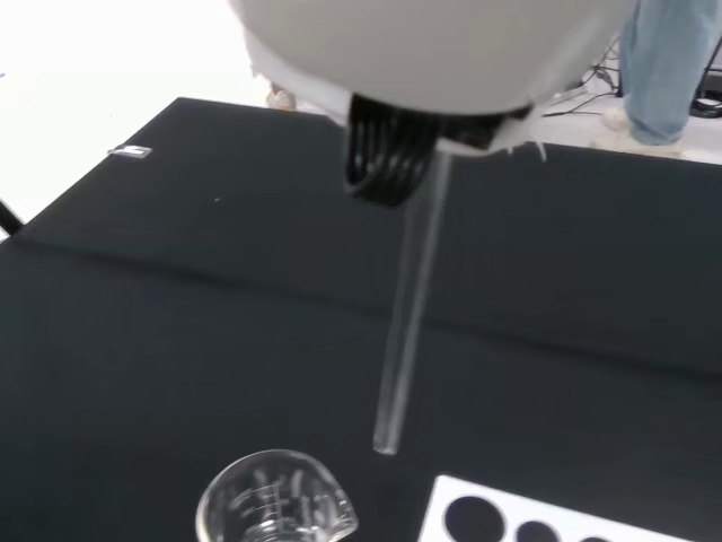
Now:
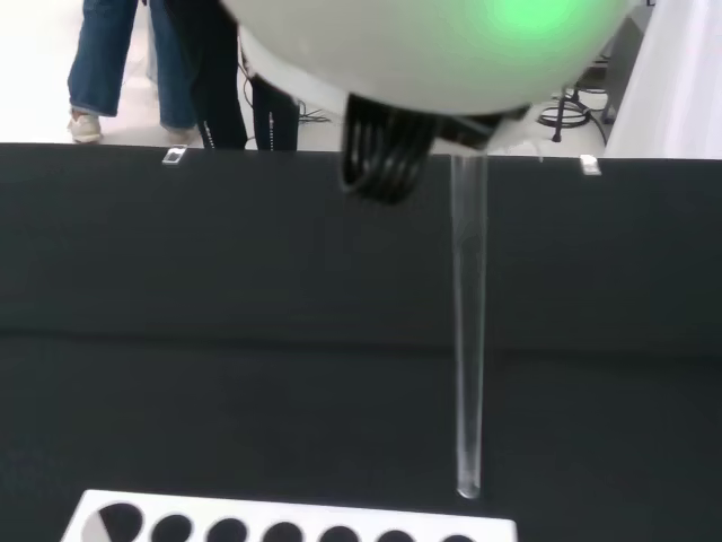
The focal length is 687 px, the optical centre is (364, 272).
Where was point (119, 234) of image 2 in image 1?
[386, 211]
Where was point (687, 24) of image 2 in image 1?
out of view
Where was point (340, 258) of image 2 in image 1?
[621, 265]
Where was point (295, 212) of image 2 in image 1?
[564, 210]
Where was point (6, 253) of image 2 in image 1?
[282, 217]
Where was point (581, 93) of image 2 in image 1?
out of view
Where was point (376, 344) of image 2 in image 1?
[676, 367]
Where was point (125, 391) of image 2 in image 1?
[412, 371]
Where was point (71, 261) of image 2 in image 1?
[344, 232]
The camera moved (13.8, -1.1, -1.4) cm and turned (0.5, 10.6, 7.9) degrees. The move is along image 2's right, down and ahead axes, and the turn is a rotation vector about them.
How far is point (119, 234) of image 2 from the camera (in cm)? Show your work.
In image 1: (386, 211)
Lens distortion: small
With the camera's turn undone = (386, 211) rotated by (-0.5, -10.6, -7.9) degrees = (250, 223)
Disparity in x = 250 − 119 = 131 px
Pixels from centre = 250 − 364 = -114 px
Depth = (focal length × move right − pixels from centre × move ahead) / disparity = (687 × 13.8 − (-114) × (-1.4)) / 131 = (9480.6 − 159.6) / 131 = 9321 / 131 = 71.2 cm
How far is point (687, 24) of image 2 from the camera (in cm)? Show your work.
In image 1: out of view, so can't triangulate
Depth ≈ 144.0 cm
